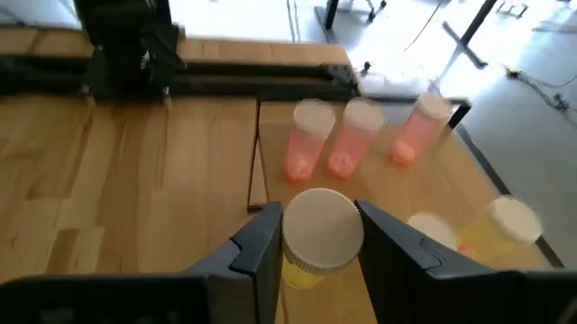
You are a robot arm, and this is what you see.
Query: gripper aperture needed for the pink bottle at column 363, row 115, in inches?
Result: approx. 1.0in
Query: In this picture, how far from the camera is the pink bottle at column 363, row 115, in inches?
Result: approx. 7.5in
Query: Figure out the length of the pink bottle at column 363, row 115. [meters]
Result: approx. 0.063m
